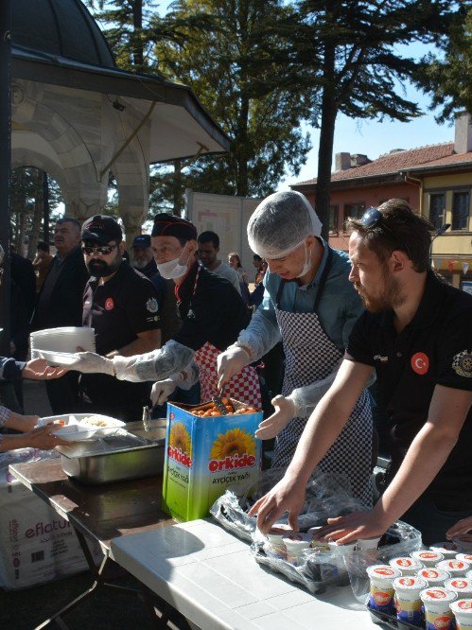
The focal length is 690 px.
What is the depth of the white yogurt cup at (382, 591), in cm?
140.3
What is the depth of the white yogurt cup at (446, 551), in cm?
160.0
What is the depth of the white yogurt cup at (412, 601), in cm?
135.0
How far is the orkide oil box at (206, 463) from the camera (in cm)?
205.5
